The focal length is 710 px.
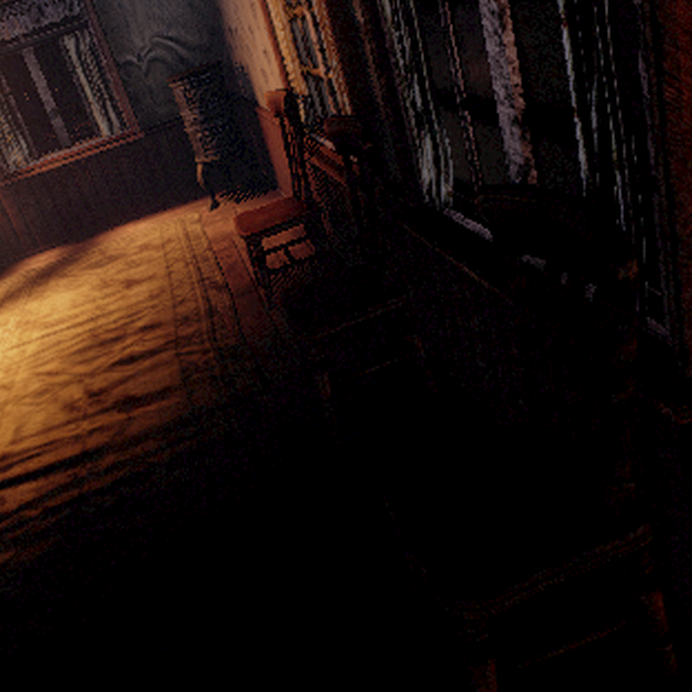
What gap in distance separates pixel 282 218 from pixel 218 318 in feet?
2.54

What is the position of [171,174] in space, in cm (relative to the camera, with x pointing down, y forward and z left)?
(-188, 739, 192)

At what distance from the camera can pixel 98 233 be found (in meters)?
7.35

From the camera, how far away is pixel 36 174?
6.90 metres

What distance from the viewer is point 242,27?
18.5 feet

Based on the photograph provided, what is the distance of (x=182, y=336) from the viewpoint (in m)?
4.39

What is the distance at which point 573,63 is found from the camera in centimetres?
149

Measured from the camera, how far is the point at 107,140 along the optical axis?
7.03 metres

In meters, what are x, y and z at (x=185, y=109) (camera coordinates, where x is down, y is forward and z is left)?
(-2.26, 6.48, 1.56)

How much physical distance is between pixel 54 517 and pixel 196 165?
5.16m

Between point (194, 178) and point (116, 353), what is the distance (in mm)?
3611

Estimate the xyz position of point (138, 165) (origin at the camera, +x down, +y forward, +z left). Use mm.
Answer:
(-1948, 7254, 2247)

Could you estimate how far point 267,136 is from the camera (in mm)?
6303

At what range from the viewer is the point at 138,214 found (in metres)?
7.46

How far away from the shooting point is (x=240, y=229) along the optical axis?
14.2 feet
